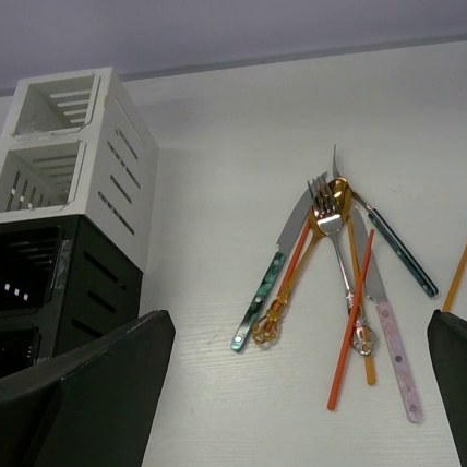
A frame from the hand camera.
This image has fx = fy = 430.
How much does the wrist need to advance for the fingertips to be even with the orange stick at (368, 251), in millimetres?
224 millimetres
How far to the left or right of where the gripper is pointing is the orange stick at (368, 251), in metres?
0.073 metres to the right
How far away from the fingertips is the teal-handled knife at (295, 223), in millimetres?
344 millimetres
